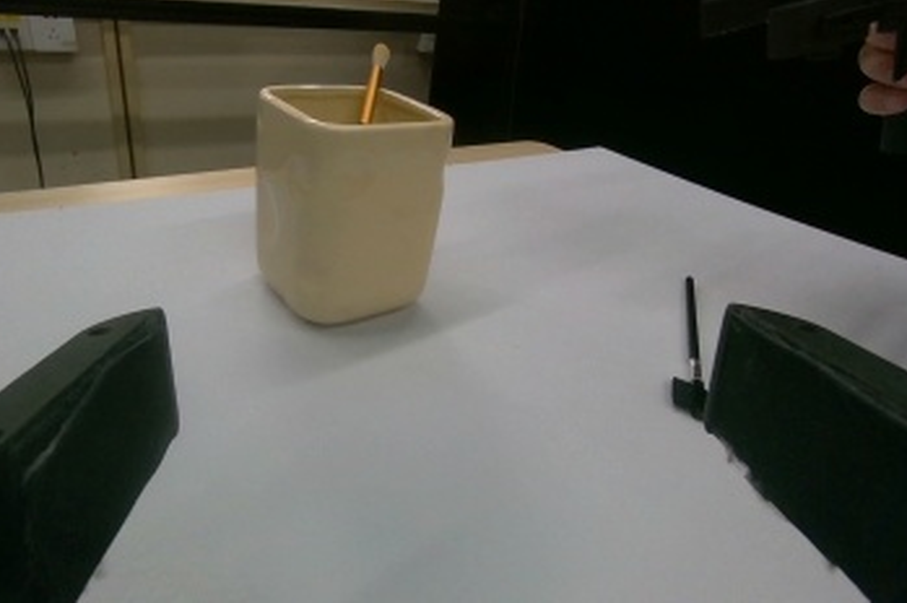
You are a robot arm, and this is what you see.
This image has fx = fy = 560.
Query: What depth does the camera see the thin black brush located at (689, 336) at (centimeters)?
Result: 33.4 centimeters
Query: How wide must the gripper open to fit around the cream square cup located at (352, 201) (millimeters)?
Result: 97 millimeters
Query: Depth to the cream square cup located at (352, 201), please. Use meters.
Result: 0.260 meters
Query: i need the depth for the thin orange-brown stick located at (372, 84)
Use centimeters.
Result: 31.8 centimeters
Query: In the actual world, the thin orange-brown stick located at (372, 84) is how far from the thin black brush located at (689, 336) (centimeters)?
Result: 23.8 centimeters
